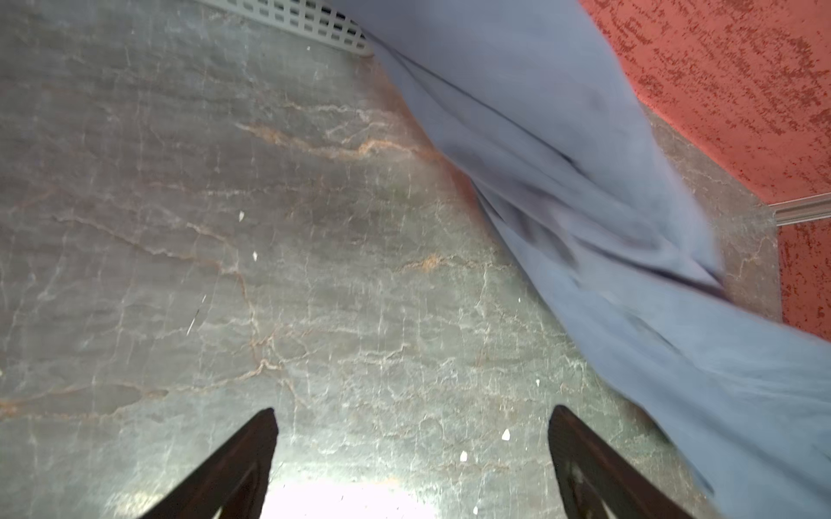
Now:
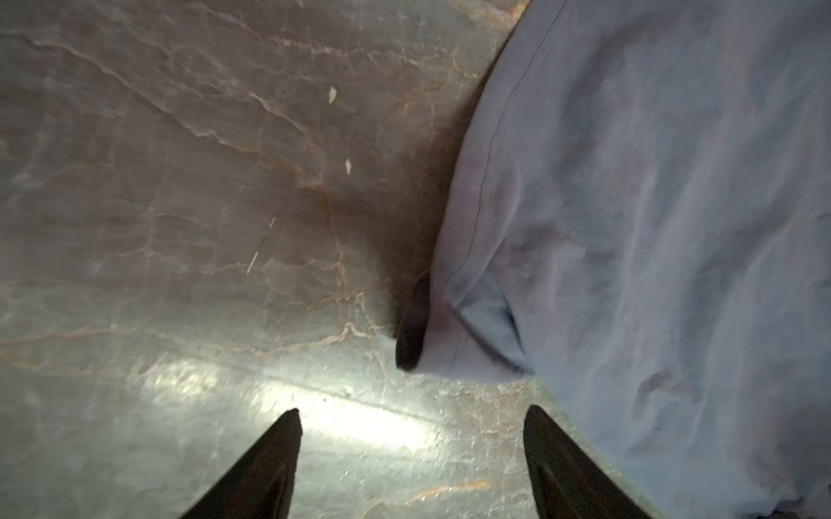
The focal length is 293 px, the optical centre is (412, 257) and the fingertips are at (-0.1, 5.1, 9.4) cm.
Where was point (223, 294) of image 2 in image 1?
[171, 350]
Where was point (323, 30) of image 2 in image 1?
[233, 182]
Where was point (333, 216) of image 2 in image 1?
[246, 289]
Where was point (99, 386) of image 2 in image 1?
[80, 426]
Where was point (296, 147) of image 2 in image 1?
[219, 250]
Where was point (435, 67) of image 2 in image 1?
[309, 189]
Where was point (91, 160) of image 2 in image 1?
[86, 278]
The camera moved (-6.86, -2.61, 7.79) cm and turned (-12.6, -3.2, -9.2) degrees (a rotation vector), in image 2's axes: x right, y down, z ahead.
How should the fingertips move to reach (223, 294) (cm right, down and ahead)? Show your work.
Match in image 1: (171, 350)
Lens distortion: small, but non-square pixels can throw off triangulation
Depth ≈ 12.5 cm
Right of the camera = (x − centre x) × depth / focal length = (223 − 412) × 12.5 / 293 = -8.1 cm
Down from the camera = (y − centre y) × depth / focal length = (294 − 257) × 12.5 / 293 = 1.6 cm
Offset = (right, down, depth) − fingertips = (-8.1, 1.6, 12.5) − (-0.1, 5.1, 9.4) = (-8.0, -3.5, 3.1) cm
Between the fingers? no
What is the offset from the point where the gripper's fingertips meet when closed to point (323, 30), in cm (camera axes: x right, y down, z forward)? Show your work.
Match in image 1: (233, 182)
Lens distortion: small
Without the rotation = (233, 182) rotated by (12.6, 3.2, 9.2) degrees = (259, 83)
Shift in x = 259 − 323 = -64 px
Pixels from centre = 259 − 412 = -153 px
Depth = (focal length × move right − pixels from centre × move ahead) / shift = (293 × (-6.86) − (-153) × 7.79) / (-64) = (-2009.98 − (-1191.87)) / (-64) = -818.11 / (-64) = 12.8 cm
Right of the camera ≈ -3.9 cm
Down from the camera ≈ -9.3 cm
Offset = (right, down, depth) − fingertips = (-3.9, -9.3, 12.8) − (-0.1, 5.1, 9.4) = (-3.8, -14.4, 3.4) cm
Between the fingers? no
